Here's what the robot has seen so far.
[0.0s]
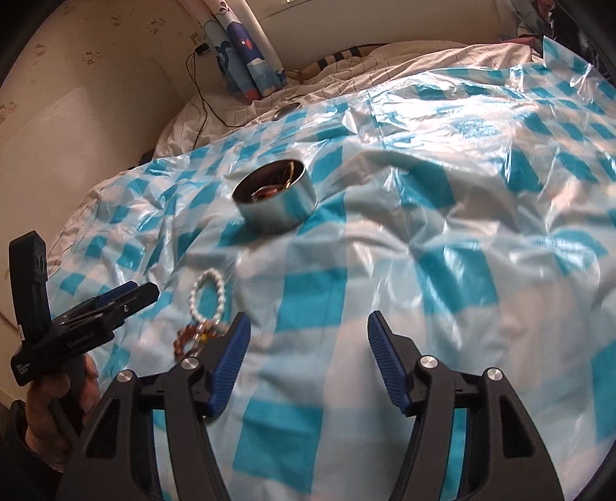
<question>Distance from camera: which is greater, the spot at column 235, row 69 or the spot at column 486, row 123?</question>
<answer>spot at column 235, row 69</answer>
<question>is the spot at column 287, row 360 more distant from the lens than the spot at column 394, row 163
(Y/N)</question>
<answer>N</answer>
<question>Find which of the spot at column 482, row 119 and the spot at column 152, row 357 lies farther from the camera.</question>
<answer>spot at column 482, row 119</answer>
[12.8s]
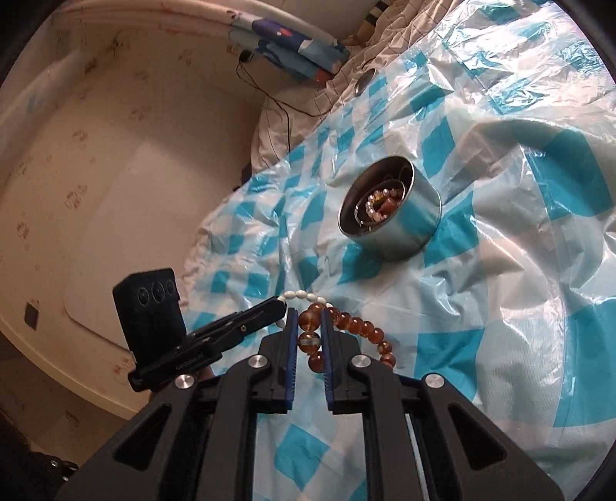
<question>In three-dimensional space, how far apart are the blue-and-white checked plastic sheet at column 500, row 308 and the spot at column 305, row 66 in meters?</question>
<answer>0.922</answer>
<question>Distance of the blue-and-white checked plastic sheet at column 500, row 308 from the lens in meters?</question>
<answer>0.104</answer>
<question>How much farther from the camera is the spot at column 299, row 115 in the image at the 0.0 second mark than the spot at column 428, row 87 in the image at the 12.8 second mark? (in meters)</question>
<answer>0.311</answer>
